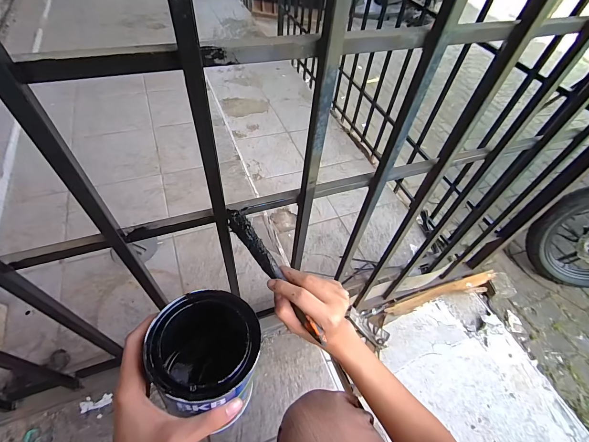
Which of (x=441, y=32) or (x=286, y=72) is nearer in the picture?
(x=441, y=32)

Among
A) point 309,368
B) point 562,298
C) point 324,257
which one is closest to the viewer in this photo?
point 309,368

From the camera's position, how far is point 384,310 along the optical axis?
2.984ft

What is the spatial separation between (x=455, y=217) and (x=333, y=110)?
2.703 feet

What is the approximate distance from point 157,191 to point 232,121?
64.9 centimetres

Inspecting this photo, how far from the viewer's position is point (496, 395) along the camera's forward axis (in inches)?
30.85

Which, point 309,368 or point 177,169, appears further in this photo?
point 177,169

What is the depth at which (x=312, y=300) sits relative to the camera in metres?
0.31

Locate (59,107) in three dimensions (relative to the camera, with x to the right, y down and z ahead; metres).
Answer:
(-0.922, -0.448, 1.159)

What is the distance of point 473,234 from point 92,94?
1773mm

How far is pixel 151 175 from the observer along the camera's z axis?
108.7 cm

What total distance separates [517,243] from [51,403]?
1.67m

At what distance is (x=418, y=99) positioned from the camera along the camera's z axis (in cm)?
32.0

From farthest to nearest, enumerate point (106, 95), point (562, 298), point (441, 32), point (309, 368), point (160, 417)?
1. point (106, 95)
2. point (562, 298)
3. point (309, 368)
4. point (441, 32)
5. point (160, 417)

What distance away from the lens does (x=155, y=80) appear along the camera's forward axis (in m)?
1.38

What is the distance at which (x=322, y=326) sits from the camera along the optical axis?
0.31m

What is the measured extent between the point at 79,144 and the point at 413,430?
4.268 feet

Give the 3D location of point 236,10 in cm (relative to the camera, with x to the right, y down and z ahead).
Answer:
(-45.3, -163.3, 228.6)

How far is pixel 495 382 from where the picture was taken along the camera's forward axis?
80.4 cm

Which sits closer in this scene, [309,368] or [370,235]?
[309,368]

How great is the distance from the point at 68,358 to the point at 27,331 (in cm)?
12.8

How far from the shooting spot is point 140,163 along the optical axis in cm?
111.7

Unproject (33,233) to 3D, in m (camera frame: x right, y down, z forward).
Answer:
(-0.759, 0.037, 0.856)
